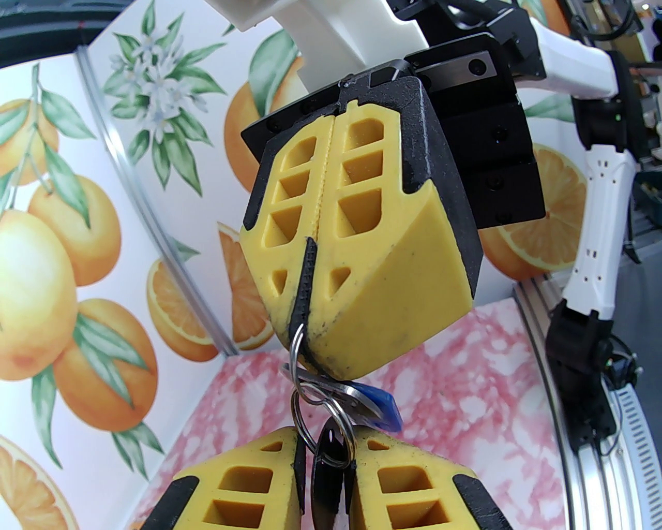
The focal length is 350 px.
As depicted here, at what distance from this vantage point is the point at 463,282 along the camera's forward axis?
7.2 centimetres

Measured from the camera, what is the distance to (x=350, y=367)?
6.6 cm

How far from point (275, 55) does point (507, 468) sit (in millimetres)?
741

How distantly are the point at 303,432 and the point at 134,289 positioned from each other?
0.734 meters

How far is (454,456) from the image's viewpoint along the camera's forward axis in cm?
38.3

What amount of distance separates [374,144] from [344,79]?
4.4 centimetres

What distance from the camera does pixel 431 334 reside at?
0.073m

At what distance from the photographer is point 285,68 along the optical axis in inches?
21.84

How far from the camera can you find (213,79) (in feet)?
1.934

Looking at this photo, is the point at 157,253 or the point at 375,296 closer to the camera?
the point at 375,296

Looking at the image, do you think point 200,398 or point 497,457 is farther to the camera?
point 200,398

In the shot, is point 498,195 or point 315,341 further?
point 498,195

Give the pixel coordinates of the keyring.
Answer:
(327,458)

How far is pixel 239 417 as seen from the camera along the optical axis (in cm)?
63.6

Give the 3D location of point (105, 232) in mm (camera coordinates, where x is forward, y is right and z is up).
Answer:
(646, -474, 75)

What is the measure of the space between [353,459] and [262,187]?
0.073m

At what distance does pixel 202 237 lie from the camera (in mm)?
769

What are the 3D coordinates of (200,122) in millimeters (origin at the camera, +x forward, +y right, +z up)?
(639, -251, 294)
